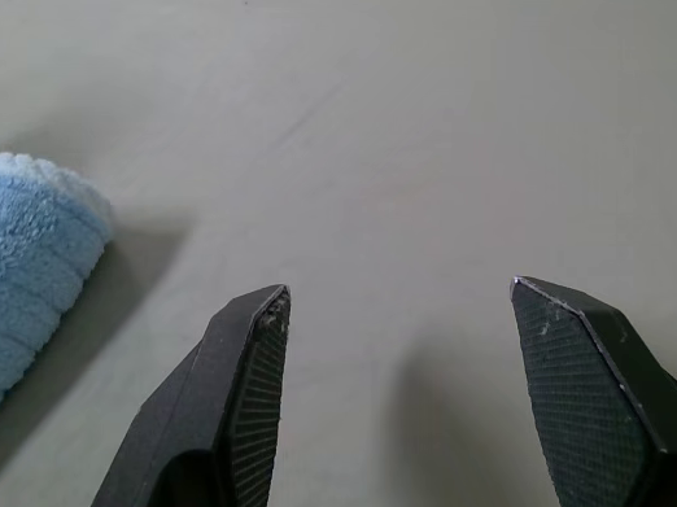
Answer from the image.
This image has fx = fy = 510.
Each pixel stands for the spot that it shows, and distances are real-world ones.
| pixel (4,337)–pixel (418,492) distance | 4.5 inches |
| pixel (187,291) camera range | 6.2 inches |
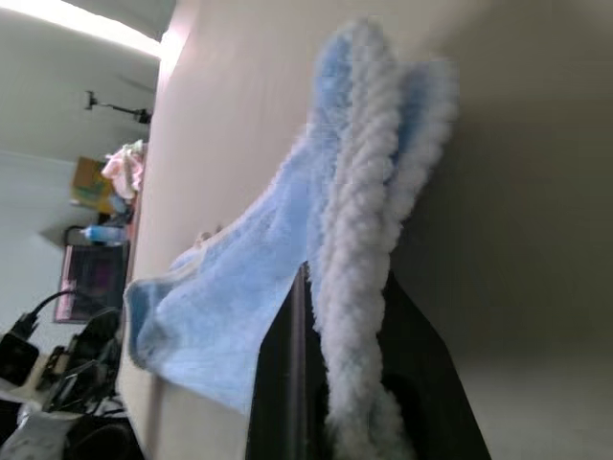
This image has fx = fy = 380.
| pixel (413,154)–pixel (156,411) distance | 16.5 inches |
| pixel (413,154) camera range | 2.6 inches |
